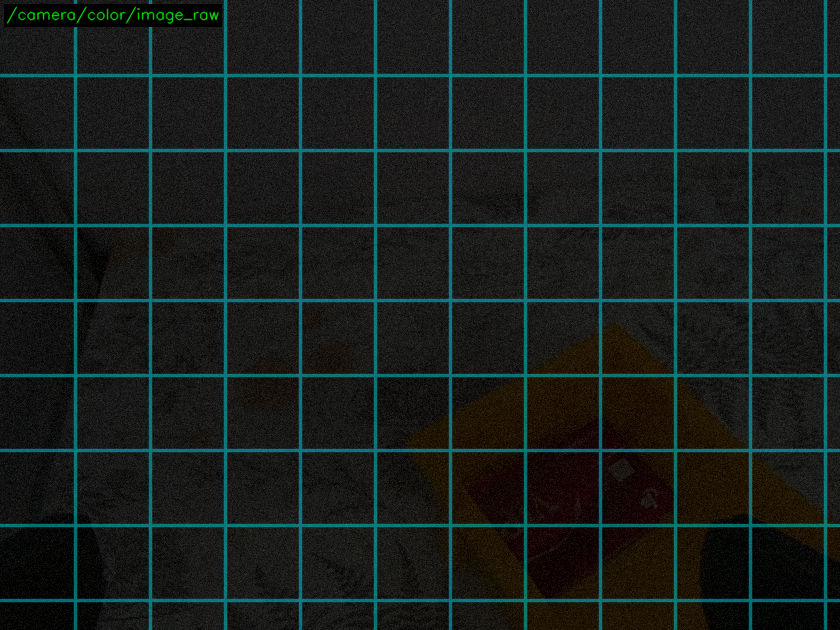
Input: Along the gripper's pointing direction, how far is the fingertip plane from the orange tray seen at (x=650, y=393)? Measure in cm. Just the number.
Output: 17.9
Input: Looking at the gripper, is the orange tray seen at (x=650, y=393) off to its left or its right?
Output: right
